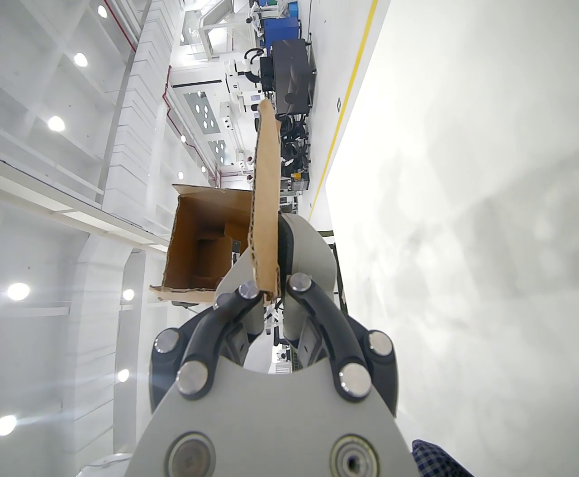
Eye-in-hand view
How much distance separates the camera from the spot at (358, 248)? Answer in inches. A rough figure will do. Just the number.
20
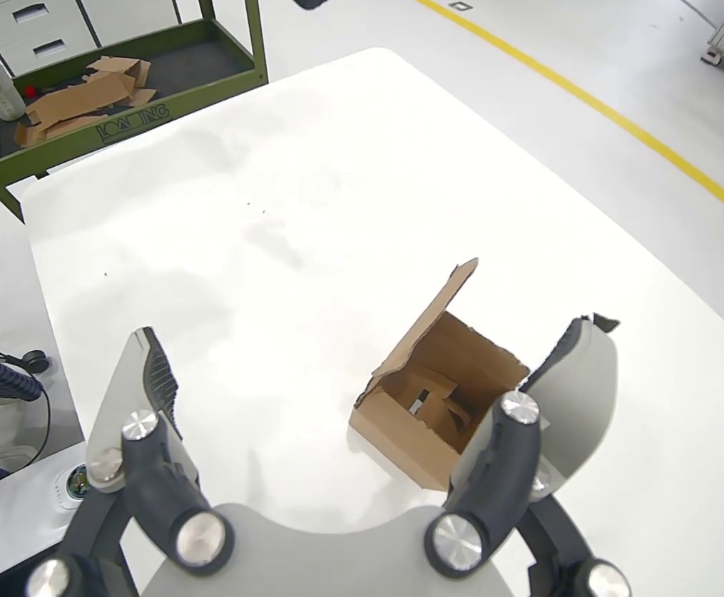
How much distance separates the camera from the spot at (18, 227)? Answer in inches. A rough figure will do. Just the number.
41
